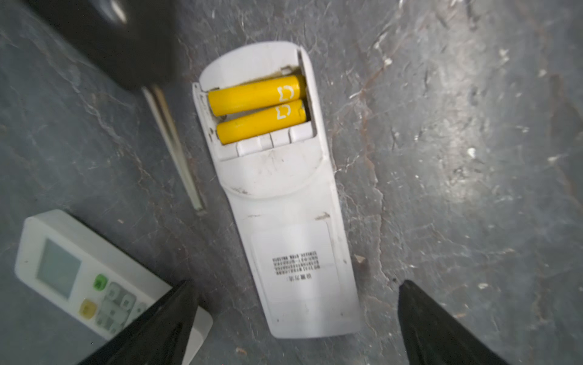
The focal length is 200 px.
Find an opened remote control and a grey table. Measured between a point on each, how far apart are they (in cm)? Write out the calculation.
Opened remote control: at (283, 221), depth ≈ 10.4 cm
Grey table: at (441, 157), depth ≈ 10.0 cm
Offset across the image ≈ 8.3 cm
Depth offset = 10.4 - 10.0 = 0.4 cm
Total distance = √(offset across the image² + depth offset²) = √(8.3² + 0.4²) = 8.3 cm
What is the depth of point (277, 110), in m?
0.092
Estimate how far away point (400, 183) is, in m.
0.106
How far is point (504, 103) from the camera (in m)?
0.092
